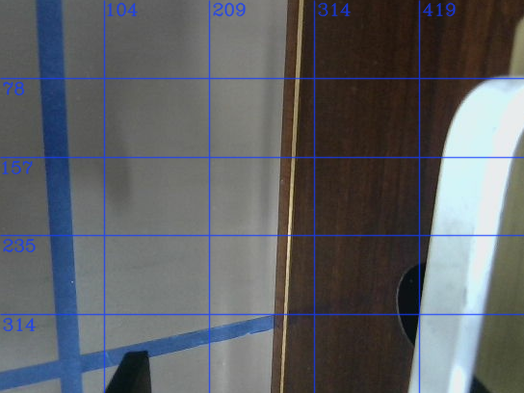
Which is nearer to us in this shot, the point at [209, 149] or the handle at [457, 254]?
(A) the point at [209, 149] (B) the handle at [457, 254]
B
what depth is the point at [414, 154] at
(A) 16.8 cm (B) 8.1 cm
A
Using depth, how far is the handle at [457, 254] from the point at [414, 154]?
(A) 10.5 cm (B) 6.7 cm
B
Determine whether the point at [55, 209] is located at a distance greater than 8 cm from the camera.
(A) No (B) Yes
B
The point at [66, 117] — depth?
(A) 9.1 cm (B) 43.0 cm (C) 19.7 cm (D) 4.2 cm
C
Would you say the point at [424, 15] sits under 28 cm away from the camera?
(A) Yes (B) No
A
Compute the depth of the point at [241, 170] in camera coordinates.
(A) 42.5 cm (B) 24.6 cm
B
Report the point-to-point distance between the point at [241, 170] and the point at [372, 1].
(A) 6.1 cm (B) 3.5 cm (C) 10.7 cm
C
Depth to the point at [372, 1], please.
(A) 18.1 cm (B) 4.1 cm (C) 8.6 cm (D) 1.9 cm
A
